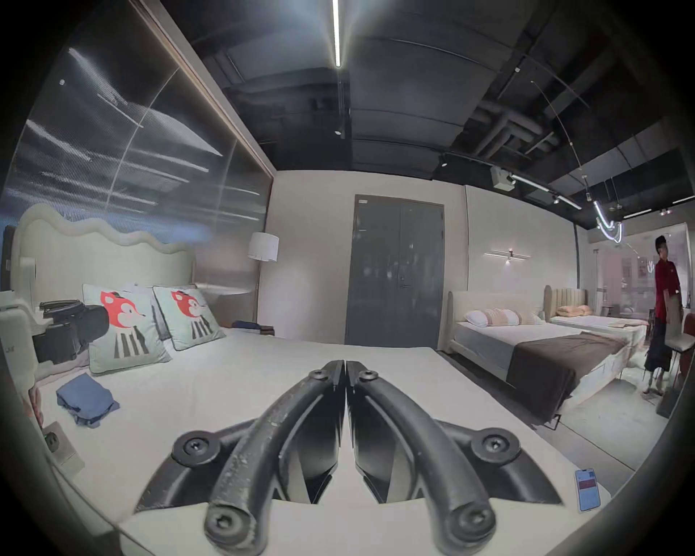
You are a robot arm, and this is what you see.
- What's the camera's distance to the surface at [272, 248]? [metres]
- ~2.28 meters
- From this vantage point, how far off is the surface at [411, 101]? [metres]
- ~1.50 meters
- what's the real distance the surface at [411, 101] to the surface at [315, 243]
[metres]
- ~2.25 meters
